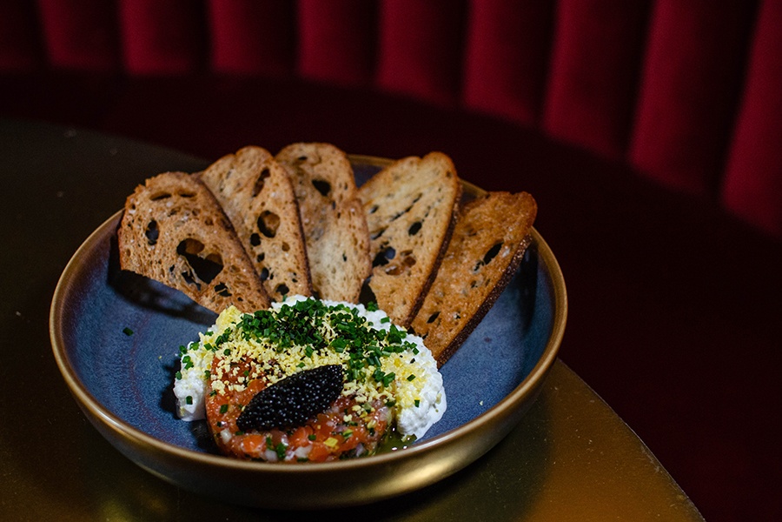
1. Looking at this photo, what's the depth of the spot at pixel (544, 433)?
about 538 mm
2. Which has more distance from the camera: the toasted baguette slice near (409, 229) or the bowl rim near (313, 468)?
the toasted baguette slice
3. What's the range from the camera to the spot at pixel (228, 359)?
about 525 mm
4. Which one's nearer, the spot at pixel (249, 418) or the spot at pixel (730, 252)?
the spot at pixel (249, 418)
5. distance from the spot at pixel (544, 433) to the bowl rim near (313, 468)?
about 129 mm
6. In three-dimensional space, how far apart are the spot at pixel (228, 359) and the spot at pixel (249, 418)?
about 41 mm
